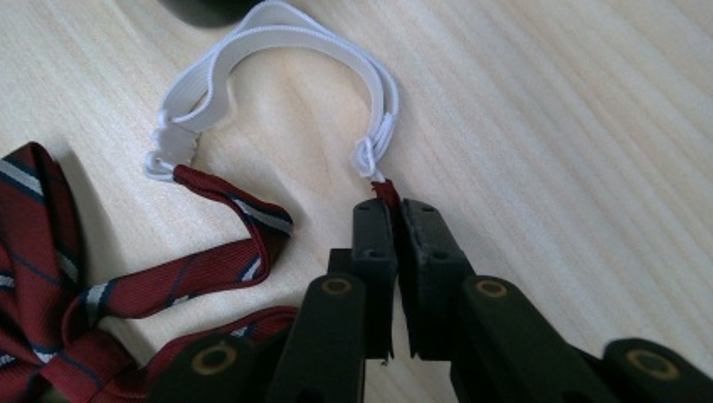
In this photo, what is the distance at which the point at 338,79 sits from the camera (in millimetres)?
116

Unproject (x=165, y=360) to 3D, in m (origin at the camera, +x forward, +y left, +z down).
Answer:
(0.109, 0.057, 0.048)

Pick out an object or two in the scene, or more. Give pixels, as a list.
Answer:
- striped bow tie (51,334)

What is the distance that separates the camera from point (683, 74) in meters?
0.11

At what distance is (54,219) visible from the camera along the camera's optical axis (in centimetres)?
10.4

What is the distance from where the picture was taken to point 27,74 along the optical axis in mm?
116

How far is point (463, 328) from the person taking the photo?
6.7 centimetres

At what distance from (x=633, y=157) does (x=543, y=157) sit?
28 millimetres

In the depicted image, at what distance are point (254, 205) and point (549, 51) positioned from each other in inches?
4.06

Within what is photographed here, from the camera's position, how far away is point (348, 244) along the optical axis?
115mm

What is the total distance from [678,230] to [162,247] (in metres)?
0.16

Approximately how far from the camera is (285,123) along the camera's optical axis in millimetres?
115

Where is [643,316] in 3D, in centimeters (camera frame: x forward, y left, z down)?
(11.4, -9.0, 3.6)

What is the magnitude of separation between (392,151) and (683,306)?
0.337 ft

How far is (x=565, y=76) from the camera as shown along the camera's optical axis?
0.11 m
